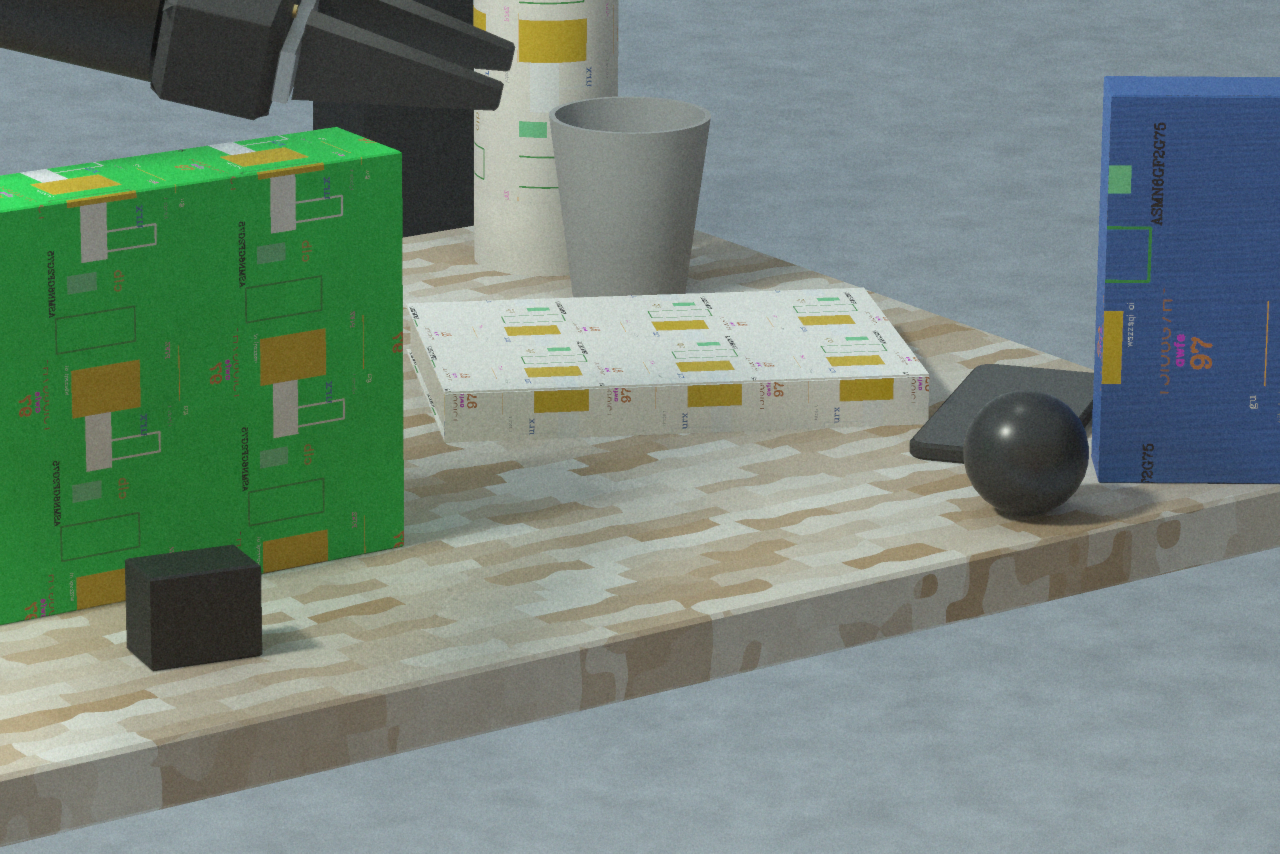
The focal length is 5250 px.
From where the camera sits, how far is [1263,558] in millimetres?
4725

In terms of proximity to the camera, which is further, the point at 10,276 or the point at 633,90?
the point at 633,90

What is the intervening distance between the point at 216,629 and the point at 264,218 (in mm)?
187

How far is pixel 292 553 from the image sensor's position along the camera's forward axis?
2291mm

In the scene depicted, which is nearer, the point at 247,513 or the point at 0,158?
the point at 247,513

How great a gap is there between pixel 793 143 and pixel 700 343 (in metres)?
3.69

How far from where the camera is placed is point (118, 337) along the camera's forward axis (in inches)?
87.17

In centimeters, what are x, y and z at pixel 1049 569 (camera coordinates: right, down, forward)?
(18.3, 6.4, 234.5)

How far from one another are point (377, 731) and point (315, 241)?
0.771 feet

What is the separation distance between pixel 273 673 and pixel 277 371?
0.16 metres

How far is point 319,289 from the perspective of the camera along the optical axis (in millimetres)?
2265

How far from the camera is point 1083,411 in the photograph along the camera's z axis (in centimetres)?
250.5

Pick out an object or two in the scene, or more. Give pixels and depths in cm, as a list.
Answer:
- block [193,607]: 216.1 cm
- cup [629,191]: 267.7 cm

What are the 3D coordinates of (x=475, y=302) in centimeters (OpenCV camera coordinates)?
(-8.2, -6.2, 262.2)

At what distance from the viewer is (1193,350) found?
94.61 inches

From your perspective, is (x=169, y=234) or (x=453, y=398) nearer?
(x=169, y=234)

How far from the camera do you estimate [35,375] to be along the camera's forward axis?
2196mm

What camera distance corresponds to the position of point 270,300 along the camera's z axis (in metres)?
2.25
